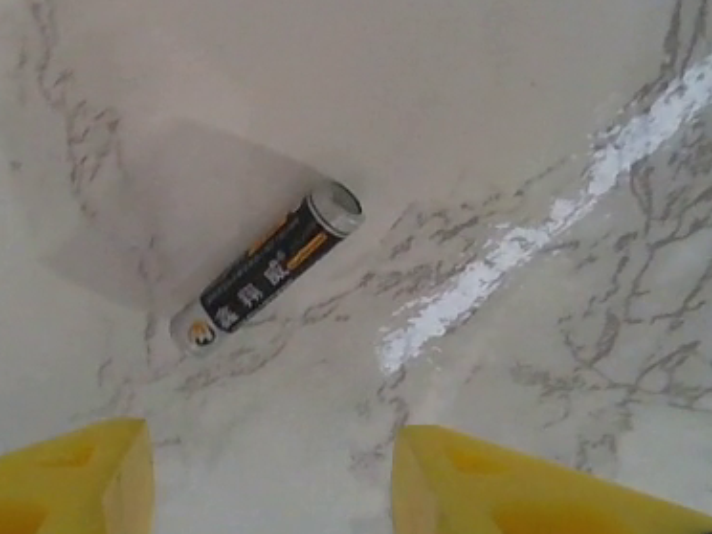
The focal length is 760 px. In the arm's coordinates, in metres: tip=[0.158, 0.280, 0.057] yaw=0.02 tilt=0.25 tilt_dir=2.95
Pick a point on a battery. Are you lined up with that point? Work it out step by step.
Battery: pixel (328, 213)
Spot straight below the gripper: (337, 278)
Error right in the image ≈ -0.002 m
Error up in the image ≈ 0.015 m
Image right, in the arm's axes = (cos(yaw), sin(yaw)) = (cos(0.02), sin(0.02)) = (1.000, 0.020)
Image up, in the arm's axes = (-sin(yaw), cos(yaw)) = (-0.020, 1.000)
Move = error right × image right + error up × image up = -0.002 × (1.000, 0.020) + 0.015 × (-0.020, 1.000) = (-0.002, 0.015) m
Target = tip + move = (0.158, 0.280) + (-0.002, 0.015) = (0.156, 0.295) m
Length of the move = √((-0.002)² + 0.015²) = 0.015 m
Lined up (within 0.02 m)? 0.015 < 0.02, so yes
